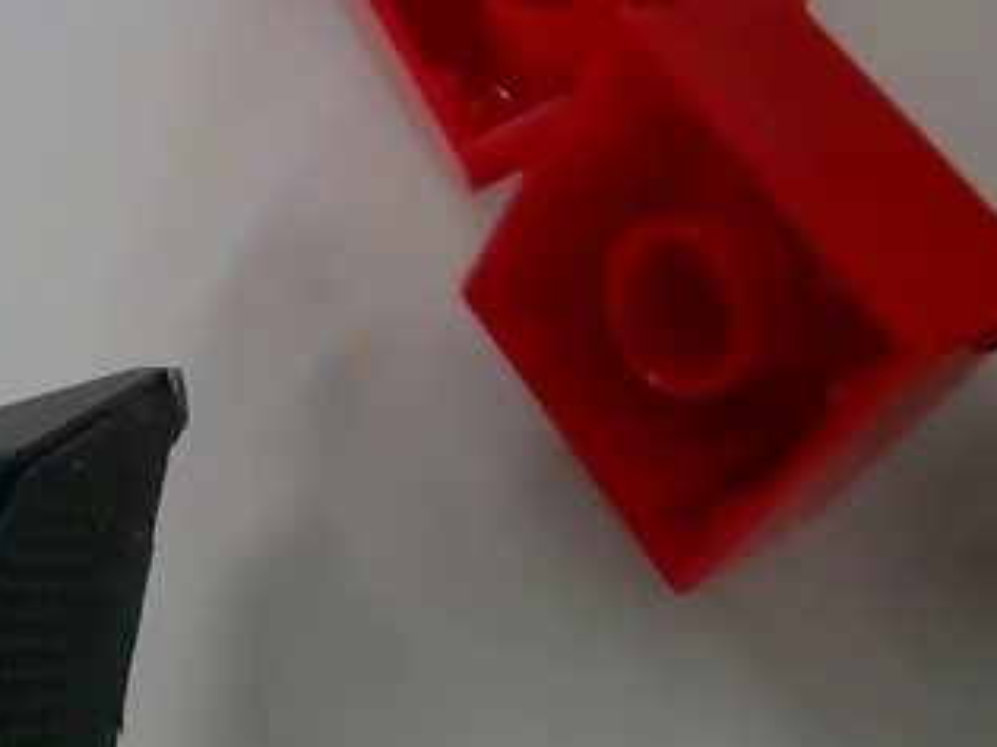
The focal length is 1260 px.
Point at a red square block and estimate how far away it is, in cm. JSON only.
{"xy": [739, 273], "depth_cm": 9.1}
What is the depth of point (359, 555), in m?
0.11
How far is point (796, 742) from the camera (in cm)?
10.3
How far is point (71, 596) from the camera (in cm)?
7.9
